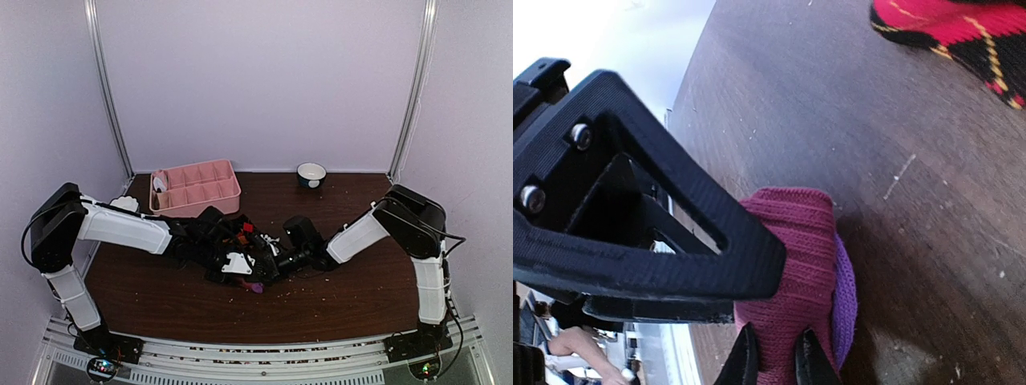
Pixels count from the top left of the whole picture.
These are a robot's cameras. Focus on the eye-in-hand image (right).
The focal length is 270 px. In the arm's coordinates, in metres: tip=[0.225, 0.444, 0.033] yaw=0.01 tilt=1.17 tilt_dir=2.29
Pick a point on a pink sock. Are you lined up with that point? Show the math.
Pink sock: at (805, 264)
Spot straight below the gripper: (817, 330)
Gap right in the image: about 0.023 m, after correcting for the viewing angle (in raw pixels, the point is left of the landing spot)
Gap up in the image: about 0.026 m
Image right, in the arm's axes = (cos(yaw), sin(yaw)) = (cos(0.01), sin(0.01)) = (1.000, 0.010)
Image up, in the arm's axes = (-sin(yaw), cos(yaw)) = (-0.010, 1.000)
Move = gap right * image right + gap up * image up = 0.023 * (1.000, 0.010) + 0.026 * (-0.010, 1.000) = (0.023, 0.026) m
Target = tip + move = (0.225, 0.444) + (0.023, 0.026) = (0.248, 0.470) m
Length of the move = sqrt(0.023^2 + 0.026^2) = 0.035 m
Lined up (within 0.02 m)? 0.035 >= 0.02, so no
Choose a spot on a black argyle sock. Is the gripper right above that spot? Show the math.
Black argyle sock: at (950, 28)
Spot straight below the gripper: (817, 330)
Gap right in the image: about 0.085 m
Gap up in the image: about 0.083 m
Image right, in the arm's axes = (cos(yaw), sin(yaw)) = (cos(0.01), sin(0.01)) = (1.000, 0.010)
Image up, in the arm's axes = (-sin(yaw), cos(yaw)) = (-0.010, 1.000)
Move = gap right * image right + gap up * image up = 0.085 * (1.000, 0.010) + 0.083 * (-0.010, 1.000) = (0.084, 0.084) m
Target = tip + move = (0.225, 0.444) + (0.084, 0.084) = (0.309, 0.528) m
Length of the move = sqrt(0.084^2 + 0.084^2) = 0.119 m
Lined up (within 0.02 m)? 0.119 >= 0.02, so no
